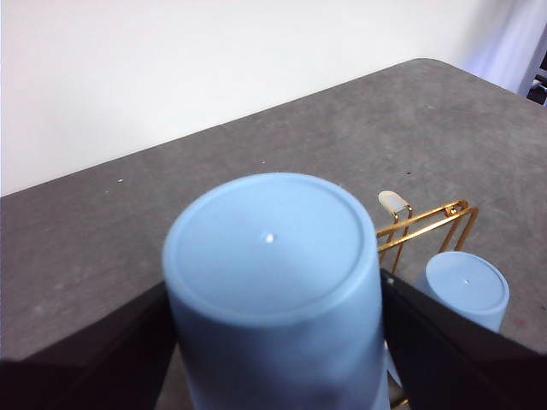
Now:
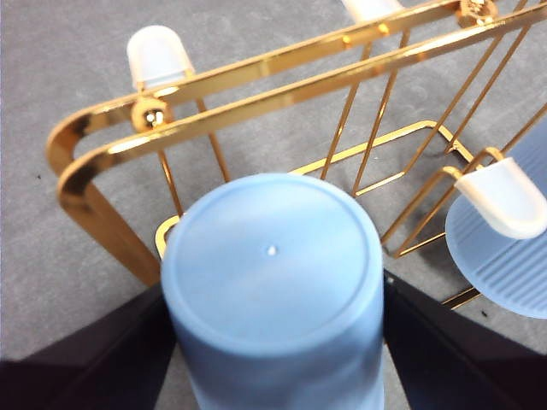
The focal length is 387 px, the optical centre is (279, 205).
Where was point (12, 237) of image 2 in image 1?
hidden
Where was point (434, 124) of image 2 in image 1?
hidden
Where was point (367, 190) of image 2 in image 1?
hidden
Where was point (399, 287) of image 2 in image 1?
on the gripper
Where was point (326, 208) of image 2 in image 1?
moved
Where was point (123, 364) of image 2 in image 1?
on the gripper
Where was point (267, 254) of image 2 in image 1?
moved
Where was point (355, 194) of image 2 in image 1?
hidden
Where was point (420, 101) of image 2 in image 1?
hidden
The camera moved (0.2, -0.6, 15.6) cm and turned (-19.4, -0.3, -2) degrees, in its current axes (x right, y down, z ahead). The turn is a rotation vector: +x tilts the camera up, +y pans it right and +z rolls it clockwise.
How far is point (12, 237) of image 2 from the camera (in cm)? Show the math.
Same point in image 1: hidden, so can't triangulate
Depth ≈ 26.2 cm
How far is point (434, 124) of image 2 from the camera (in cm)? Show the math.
Same point in image 1: hidden, so can't triangulate
Depth ≈ 31.4 cm
